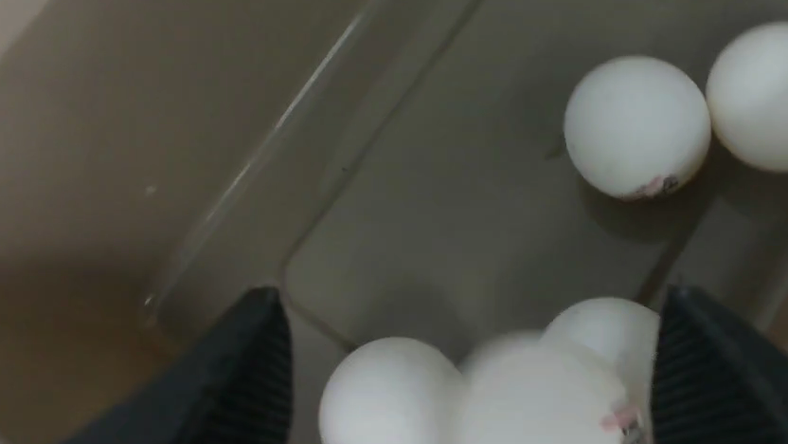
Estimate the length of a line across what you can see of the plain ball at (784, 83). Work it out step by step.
Real size ≈ 4.4 cm
Edge pixels: (784, 22), (784, 171)
Size in pixels = 171 − 22 = 149 px
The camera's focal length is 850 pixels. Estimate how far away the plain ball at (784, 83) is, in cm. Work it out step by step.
Depth = focal length × real size ÷ size in pixels = 850 × 4.4 ÷ 149 = 25.1 cm
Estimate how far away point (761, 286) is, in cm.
24.7
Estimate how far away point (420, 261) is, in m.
0.277
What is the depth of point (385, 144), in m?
0.298
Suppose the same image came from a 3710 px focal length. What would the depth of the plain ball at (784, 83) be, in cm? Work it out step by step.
Depth = focal length × real size ÷ size in pixels = 3710 × 4.4 ÷ 149 = 109.6 cm
